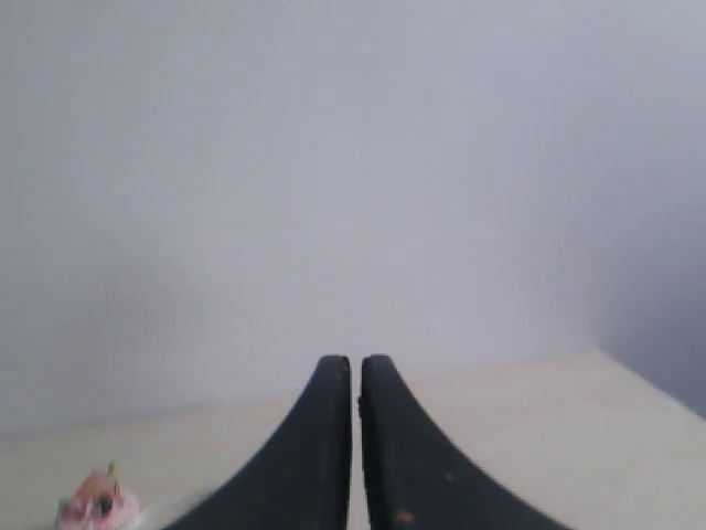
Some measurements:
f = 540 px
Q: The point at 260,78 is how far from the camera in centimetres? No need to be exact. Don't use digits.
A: Sixty-four centimetres.
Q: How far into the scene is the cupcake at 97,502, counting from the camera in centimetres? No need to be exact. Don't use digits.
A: Forty-seven centimetres.
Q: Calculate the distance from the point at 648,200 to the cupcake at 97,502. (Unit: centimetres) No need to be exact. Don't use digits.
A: Seventy-two centimetres.
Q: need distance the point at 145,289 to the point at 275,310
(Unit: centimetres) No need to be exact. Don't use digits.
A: Sixteen centimetres.
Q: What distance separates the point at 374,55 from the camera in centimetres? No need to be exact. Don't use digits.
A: Sixty-four centimetres.
